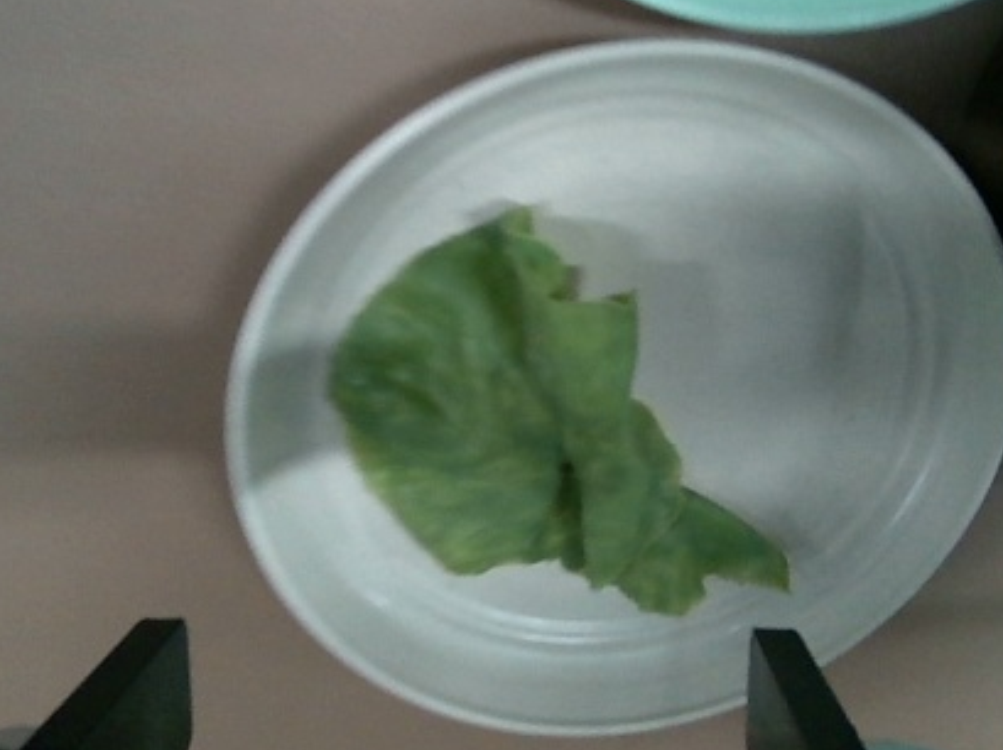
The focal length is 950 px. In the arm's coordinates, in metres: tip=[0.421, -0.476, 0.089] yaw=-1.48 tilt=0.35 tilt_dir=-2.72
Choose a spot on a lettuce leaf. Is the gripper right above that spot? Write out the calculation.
Lettuce leaf: pixel (523, 430)
Where the gripper would land: (449, 434)
Offset right in the image ≈ 0.018 m
Offset up in the image ≈ 0.001 m
Image right, in the arm's axes = (cos(yaw), sin(yaw)) = (cos(-1.48), sin(-1.48)) = (0.091, -0.996)
Image up, in the arm's axes = (-sin(yaw), cos(yaw)) = (0.996, 0.091)
Move = offset right × image right + offset up × image up = 0.018 × (0.091, -0.996) + 0.001 × (0.996, 0.091) = (0.003, -0.018) m
Goal = tip + move = (0.421, -0.476) + (0.003, -0.018) = (0.424, -0.494) m
Length of the move = √(0.003² + (-0.018)²) = 0.018 m
Lined up (within 0.02 m)? 0.018 < 0.02, so yes
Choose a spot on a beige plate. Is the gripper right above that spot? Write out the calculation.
Beige plate: pixel (842, 305)
Where the gripper would land: (449, 434)
Offset right in the image ≈ 0.105 m
Offset up in the image ≈ 0.023 m
Image right, in the arm's axes = (cos(yaw), sin(yaw)) = (cos(-1.48), sin(-1.48)) = (0.091, -0.996)
Image up, in the arm's axes = (-sin(yaw), cos(yaw)) = (0.996, 0.091)
Move = offset right × image right + offset up × image up = 0.105 × (0.091, -0.996) + 0.023 × (0.996, 0.091) = (0.032, -0.102) m
Goal = tip + move = (0.421, -0.476) + (0.032, -0.102) = (0.453, -0.578) m
Length of the move = √(0.032² + (-0.102)²) = 0.107 m
Lined up (within 0.02 m)? 0.107 ≥ 0.02, so no
